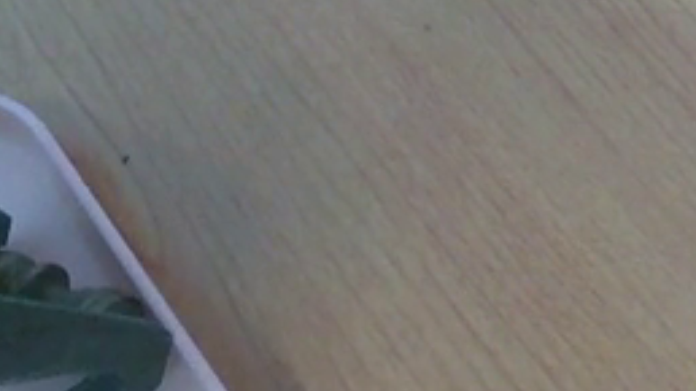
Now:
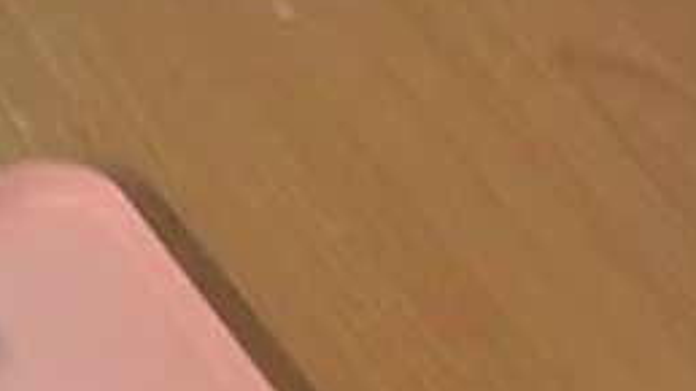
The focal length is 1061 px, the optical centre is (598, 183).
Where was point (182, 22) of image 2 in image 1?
out of view
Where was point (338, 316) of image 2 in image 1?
[346, 288]
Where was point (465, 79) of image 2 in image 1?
out of view
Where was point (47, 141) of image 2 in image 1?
out of view
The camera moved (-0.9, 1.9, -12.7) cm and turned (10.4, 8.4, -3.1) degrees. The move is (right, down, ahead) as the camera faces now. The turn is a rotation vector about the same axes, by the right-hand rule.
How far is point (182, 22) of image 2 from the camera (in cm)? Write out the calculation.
In image 1: out of view, so can't triangulate
Estimated depth ≈ 42.4 cm
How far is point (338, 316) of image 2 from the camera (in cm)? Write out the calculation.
In image 1: (346, 288)
Lens distortion: small
With the camera's turn undone = (346, 288) rotated by (-10.4, -8.4, 3.1) degrees = (150, 479)
Disparity in x = 150 - 338 = -188 px
Pixels from centre = 150 - 598 = -448 px
Depth = (focal length * move right - pixels from centre * move ahead) / disparity = (1061 * (-0.9) - (-448) * (-12.7)) / (-188) = (-954.9 - 5689.6) / (-188) = -6644.5 / (-188) = 35.3 cm
